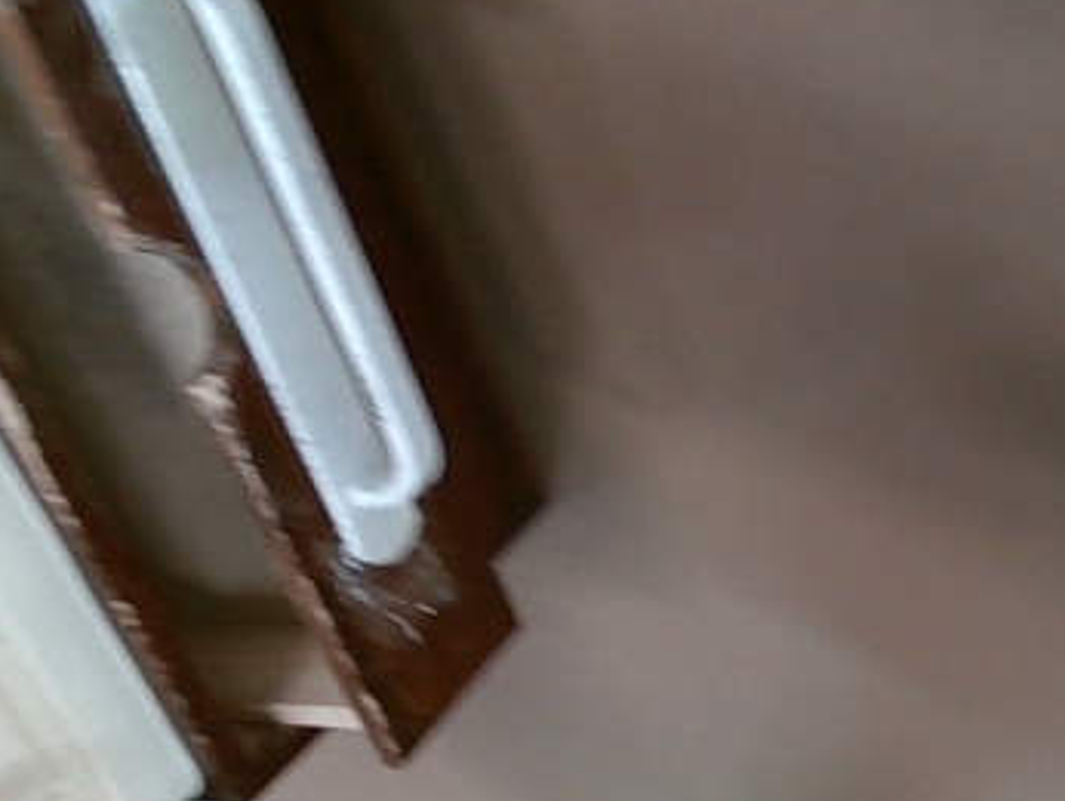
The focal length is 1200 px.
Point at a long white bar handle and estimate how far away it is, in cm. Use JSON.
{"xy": [173, 13], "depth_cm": 31.6}
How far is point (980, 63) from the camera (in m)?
0.372
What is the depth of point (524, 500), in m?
0.561
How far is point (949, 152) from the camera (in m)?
0.392
